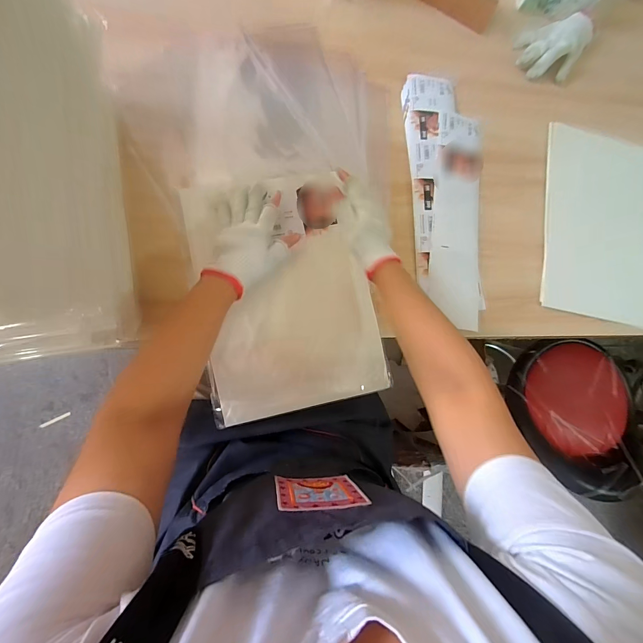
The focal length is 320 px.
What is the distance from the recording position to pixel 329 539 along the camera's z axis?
267mm

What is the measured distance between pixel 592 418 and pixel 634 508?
3.243 feet

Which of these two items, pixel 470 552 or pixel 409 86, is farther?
pixel 409 86

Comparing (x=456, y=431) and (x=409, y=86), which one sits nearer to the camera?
(x=456, y=431)

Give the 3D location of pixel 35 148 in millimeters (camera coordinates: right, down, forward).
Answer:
(-245, -148, 268)

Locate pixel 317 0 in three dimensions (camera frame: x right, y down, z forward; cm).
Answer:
(-0.9, -59.5, 58.1)

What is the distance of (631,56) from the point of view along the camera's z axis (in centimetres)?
78.3

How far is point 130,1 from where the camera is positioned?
492mm

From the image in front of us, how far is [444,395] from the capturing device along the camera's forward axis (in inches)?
14.04

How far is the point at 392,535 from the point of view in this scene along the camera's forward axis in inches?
9.76

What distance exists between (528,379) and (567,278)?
11.35 inches

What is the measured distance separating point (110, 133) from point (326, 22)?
43.7 cm

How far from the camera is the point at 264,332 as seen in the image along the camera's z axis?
1.590 ft

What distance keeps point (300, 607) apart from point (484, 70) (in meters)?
0.858

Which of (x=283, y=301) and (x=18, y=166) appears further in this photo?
(x=283, y=301)

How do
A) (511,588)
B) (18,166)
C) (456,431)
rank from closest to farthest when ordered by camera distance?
(511,588), (18,166), (456,431)

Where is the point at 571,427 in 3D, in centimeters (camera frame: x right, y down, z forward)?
(63.8, 26.9, 82.2)

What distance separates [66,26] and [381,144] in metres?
0.439

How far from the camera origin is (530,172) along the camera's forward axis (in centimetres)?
60.2

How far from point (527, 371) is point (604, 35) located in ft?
2.865

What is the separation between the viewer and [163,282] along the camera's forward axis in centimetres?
44.7

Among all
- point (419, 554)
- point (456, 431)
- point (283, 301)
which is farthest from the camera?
point (283, 301)

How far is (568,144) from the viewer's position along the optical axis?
32.20 inches
